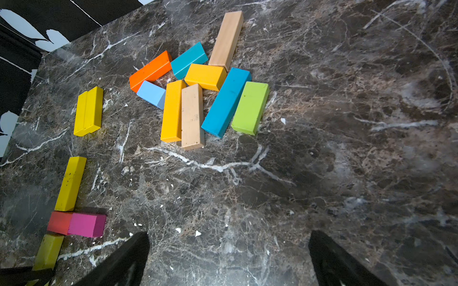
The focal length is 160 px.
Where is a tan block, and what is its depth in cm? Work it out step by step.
Position in the image: (193, 138)
Opposite edges: (192, 85), (192, 149)
Span in pixels = 149 − 85 = 64 px
Actual span ≈ 9.2 cm
Distance = focal length × actual span ÷ span in pixels = 160 × 9.2 ÷ 64 = 23.0 cm
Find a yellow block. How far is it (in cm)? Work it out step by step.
Position in the image: (77, 162)
Opposite edges: (62, 181), (79, 186)
Span in pixels = √((79 − 62)² + (186 − 181)²) = 18 px
Actual span ≈ 3.2 cm
Distance = focal length × actual span ÷ span in pixels = 160 × 3.2 ÷ 18 = 28.4 cm
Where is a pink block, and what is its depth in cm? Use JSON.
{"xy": [86, 223], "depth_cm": 24.5}
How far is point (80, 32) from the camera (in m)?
0.50
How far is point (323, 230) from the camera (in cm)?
15.3
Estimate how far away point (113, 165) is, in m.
0.28
